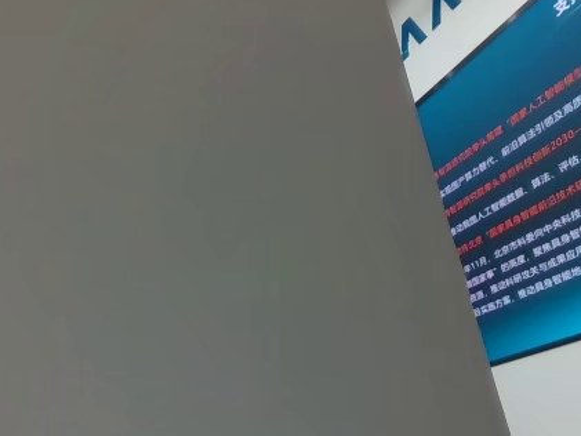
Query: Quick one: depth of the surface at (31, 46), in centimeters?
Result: Approximately 55.4 centimeters
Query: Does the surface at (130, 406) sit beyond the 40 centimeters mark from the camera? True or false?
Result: True
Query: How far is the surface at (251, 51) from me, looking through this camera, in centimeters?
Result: Approximately 64.5 centimeters
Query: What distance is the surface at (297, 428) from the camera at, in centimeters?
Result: Approximately 55.2 centimeters
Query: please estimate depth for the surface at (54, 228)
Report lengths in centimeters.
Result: Approximately 51.7 centimeters
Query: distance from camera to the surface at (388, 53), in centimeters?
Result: Approximately 71.5 centimeters
